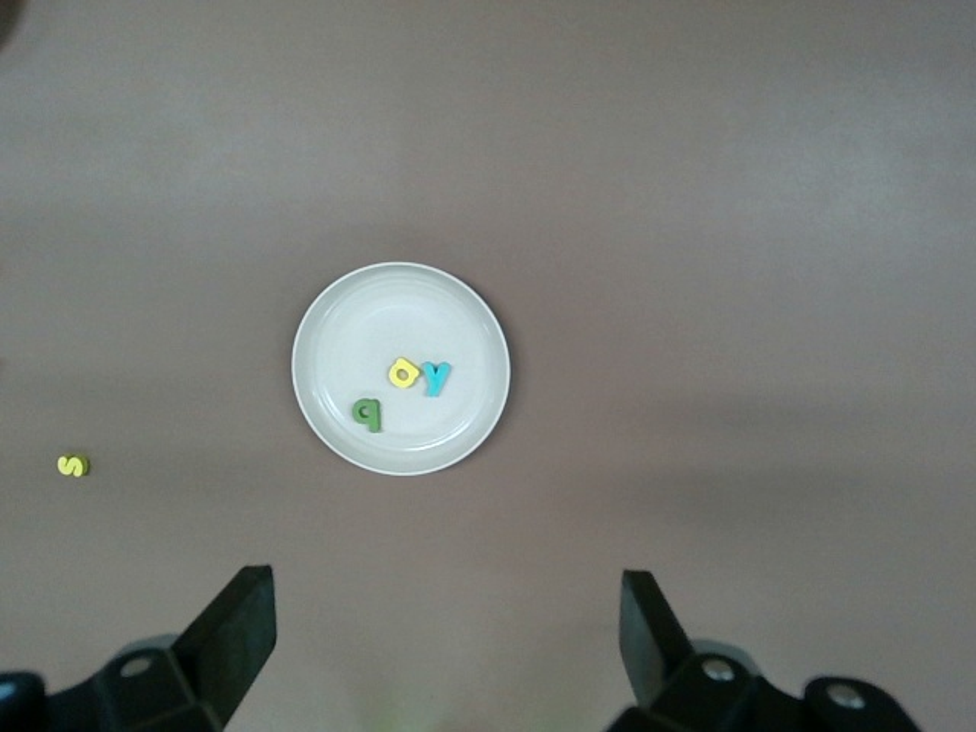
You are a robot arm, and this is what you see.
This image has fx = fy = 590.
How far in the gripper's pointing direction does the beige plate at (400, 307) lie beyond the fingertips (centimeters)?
Roughly 39.3 centimeters ahead of the tips.
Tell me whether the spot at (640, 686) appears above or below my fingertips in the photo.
The spot at (640, 686) appears below the fingertips in the photo.
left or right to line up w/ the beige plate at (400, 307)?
Left!
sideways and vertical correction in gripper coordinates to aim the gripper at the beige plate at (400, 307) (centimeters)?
Go 7.0 centimeters to the left and 7.1 centimeters up.
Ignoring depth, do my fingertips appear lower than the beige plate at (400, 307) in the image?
Yes.
